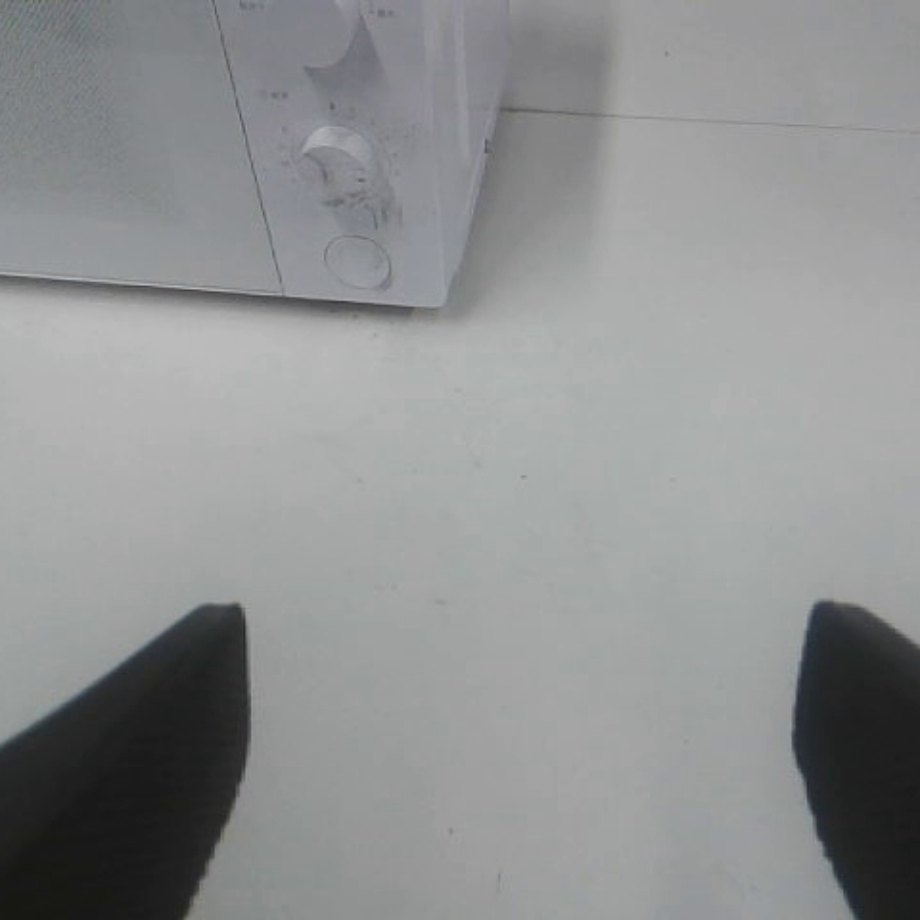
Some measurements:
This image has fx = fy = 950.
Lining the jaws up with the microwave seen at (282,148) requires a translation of 4.4 inches left and 1.2 inches up.
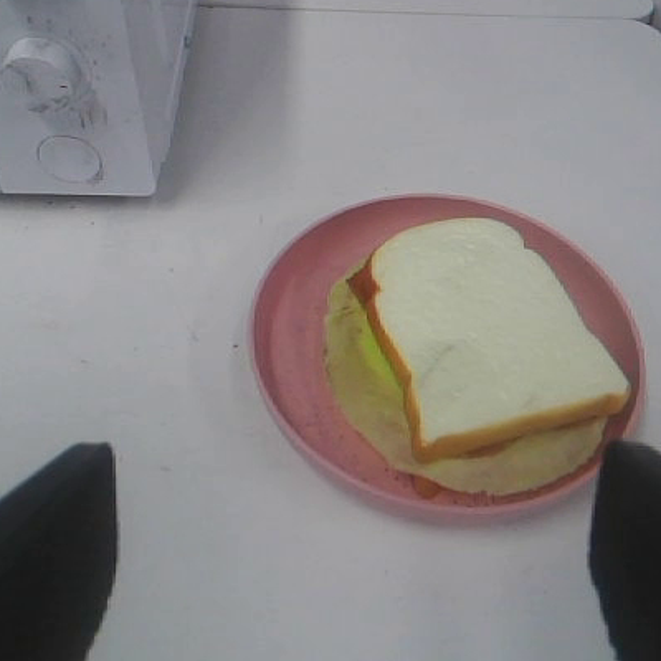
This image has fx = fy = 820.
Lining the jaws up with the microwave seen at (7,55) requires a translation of 6.8 inches left and 1.2 inches up.
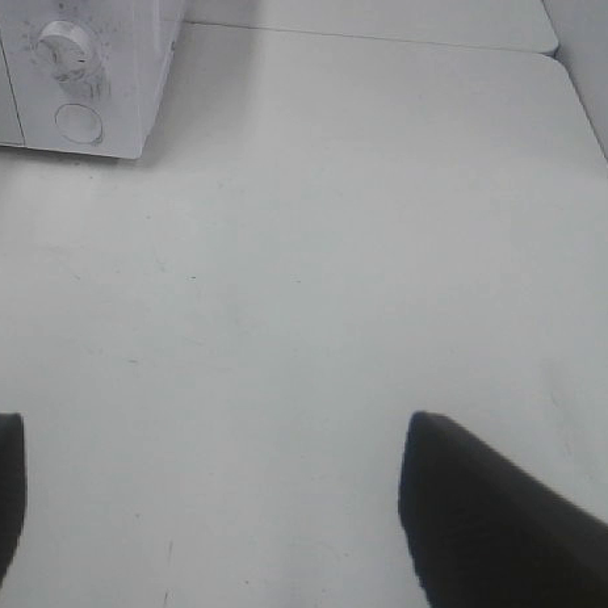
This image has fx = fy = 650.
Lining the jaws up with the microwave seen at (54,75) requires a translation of 4.0 inches left and 1.9 inches up.
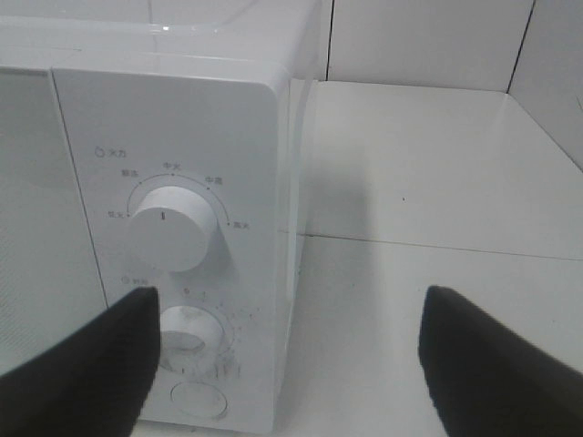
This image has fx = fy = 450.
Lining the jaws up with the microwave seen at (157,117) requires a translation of 2.2 inches left and 1.4 inches up.
